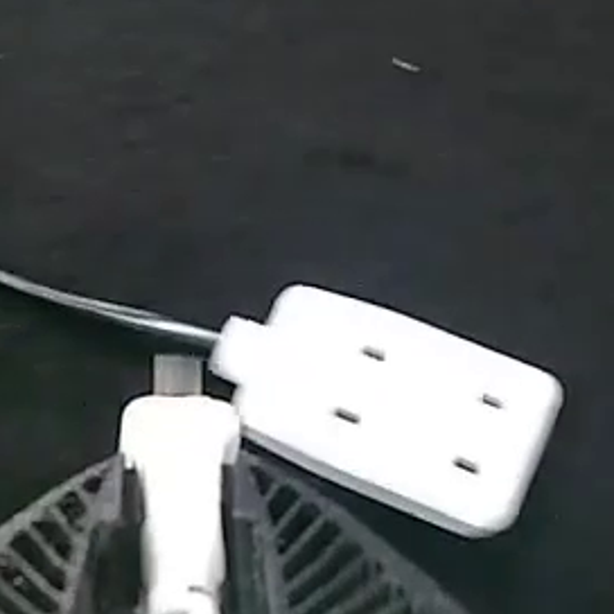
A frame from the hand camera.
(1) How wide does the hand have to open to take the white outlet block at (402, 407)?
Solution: 0.031 m
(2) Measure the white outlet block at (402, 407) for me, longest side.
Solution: 0.058 m
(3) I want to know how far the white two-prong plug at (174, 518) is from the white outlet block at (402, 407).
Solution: 0.061 m
